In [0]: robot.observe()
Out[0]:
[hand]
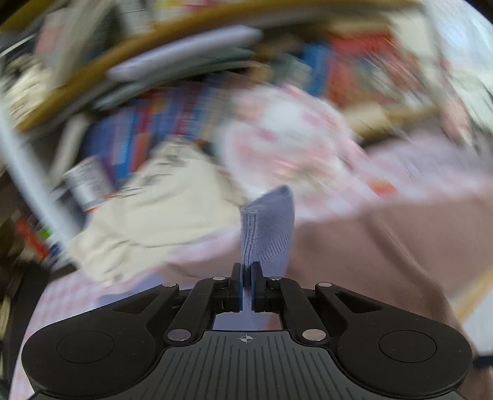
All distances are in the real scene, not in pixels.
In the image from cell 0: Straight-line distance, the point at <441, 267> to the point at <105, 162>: 544mm.
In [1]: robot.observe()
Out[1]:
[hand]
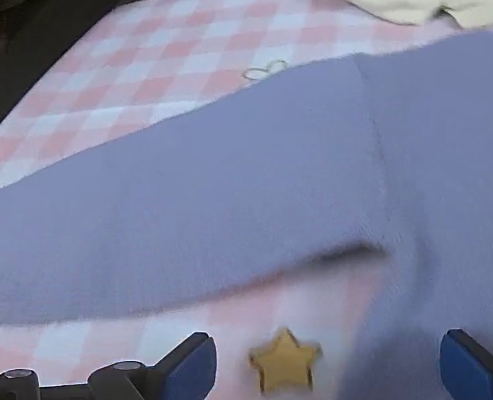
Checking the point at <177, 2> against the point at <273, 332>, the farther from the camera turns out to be the point at <177, 2>.
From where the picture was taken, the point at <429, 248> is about 177mm away.
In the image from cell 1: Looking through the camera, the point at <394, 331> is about 159mm away.
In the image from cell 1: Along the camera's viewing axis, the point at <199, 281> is 199mm out.
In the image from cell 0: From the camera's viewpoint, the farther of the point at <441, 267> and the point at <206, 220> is the point at <206, 220>.
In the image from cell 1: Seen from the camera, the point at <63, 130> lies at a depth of 319mm.
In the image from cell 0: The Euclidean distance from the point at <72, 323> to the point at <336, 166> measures 341mm.
